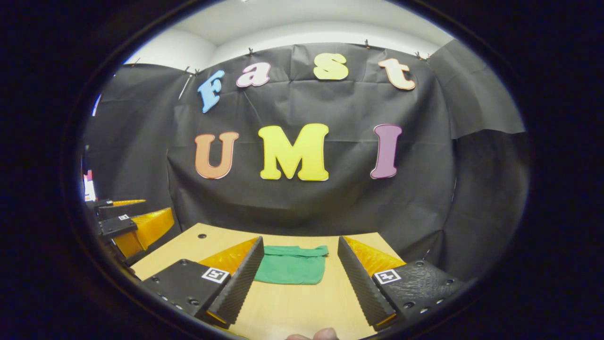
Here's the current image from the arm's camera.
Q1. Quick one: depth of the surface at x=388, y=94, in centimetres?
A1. 67.3 centimetres from the camera.

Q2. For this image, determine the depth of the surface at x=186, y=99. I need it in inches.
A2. Approximately 29.8 inches.

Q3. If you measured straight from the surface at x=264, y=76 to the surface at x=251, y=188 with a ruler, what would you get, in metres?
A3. My estimate is 0.788 metres.

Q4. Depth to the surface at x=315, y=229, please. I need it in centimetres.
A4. Depth: 79.6 centimetres.

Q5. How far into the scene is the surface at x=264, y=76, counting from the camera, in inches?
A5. Depth: 29.2 inches.

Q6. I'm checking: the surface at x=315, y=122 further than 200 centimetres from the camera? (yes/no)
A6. No.

